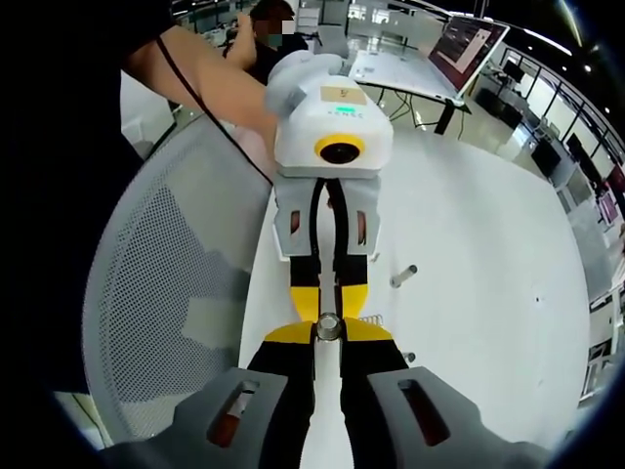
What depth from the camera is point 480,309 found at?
0.248 metres

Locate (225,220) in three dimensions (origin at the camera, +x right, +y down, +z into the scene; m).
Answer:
(-0.128, -0.015, 0.256)

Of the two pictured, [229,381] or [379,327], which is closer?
[229,381]

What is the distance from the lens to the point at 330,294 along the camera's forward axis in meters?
0.258

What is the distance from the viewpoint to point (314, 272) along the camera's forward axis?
0.475ft

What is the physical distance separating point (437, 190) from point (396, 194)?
101mm

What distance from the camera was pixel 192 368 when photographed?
175 millimetres

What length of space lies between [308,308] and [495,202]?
1.661ft

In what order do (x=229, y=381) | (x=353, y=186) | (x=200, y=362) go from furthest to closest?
(x=200, y=362) > (x=353, y=186) > (x=229, y=381)

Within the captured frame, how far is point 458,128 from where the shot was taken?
2.007 m

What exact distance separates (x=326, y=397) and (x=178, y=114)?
3.053 metres

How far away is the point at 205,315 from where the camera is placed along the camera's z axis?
0.215 m

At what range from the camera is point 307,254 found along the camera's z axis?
146 mm

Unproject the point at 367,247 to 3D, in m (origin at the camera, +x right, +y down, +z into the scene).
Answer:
(0.034, 0.012, 0.151)

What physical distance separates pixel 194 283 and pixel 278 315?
0.111 m

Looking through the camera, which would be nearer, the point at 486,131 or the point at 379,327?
the point at 379,327

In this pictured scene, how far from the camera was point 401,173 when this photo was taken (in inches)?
14.98
